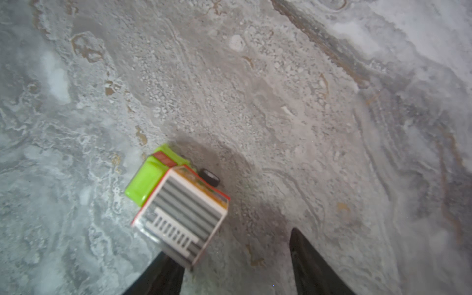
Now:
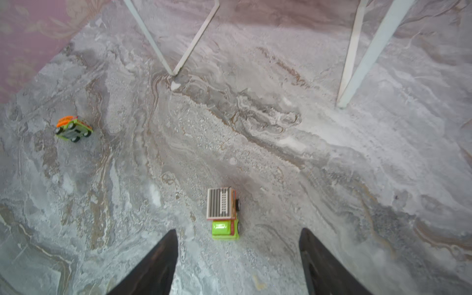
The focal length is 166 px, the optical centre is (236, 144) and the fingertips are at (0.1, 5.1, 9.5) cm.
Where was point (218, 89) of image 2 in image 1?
out of view
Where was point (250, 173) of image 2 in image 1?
[268, 76]
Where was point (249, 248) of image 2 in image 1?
[246, 205]
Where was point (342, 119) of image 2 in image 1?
[453, 14]
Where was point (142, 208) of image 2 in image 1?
[24, 99]
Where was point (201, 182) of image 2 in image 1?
[164, 72]
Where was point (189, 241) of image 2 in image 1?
[131, 178]
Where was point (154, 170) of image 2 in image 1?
[52, 21]
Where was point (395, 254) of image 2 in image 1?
[461, 238]
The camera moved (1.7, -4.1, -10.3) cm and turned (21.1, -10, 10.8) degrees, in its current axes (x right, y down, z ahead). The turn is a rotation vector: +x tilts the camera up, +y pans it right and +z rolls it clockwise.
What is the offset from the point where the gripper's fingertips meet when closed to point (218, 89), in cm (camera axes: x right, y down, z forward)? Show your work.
Same point in image 1: out of view, so can't triangulate
Depth ~ 28.0 cm
Right of the camera ~ -3.1 cm
Down from the camera ~ -8.7 cm
From the fingertips = (right, down, depth) - fingertips = (-3.1, -8.7, 28.0) - (0.1, 5.1, 9.5) = (-3.2, -13.8, 18.5) cm
Is that point where the fingertips would close? no
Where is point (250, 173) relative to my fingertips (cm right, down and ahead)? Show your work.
Same point in image 1: (268, 76)
Lens distortion: small, but non-square pixels can throw off triangulation
Depth ~ 21.5 cm
Right of the camera ~ 1.9 cm
Down from the camera ~ 3.5 cm
From the fingertips = (right, down, depth) - fingertips = (1.9, 3.5, 21.5) - (0.1, 5.1, 9.5) = (1.8, -1.6, 12.0) cm
Is that point where the fingertips would close? no
